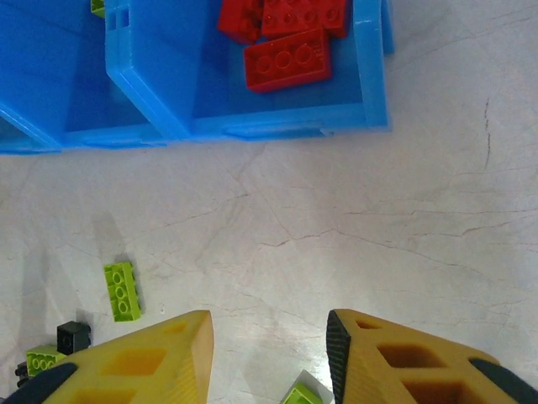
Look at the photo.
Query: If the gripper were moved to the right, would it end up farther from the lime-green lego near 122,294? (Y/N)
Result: Y
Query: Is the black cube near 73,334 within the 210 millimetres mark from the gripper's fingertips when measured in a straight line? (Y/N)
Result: N
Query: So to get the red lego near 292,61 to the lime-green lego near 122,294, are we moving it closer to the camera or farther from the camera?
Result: farther
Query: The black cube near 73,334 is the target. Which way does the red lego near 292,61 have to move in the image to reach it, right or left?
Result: left
